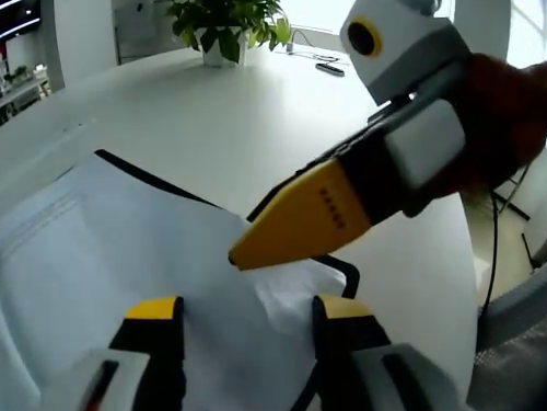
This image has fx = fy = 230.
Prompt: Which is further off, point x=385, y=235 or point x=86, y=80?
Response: My answer is point x=86, y=80.

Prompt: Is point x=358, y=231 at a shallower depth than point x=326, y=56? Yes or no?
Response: yes

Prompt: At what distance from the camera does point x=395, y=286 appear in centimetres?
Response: The depth is 14.7 cm.

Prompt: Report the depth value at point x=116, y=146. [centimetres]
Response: It's roughly 23.9 cm from the lens.

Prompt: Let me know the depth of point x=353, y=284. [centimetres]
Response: Point x=353, y=284 sits about 14.6 cm away.

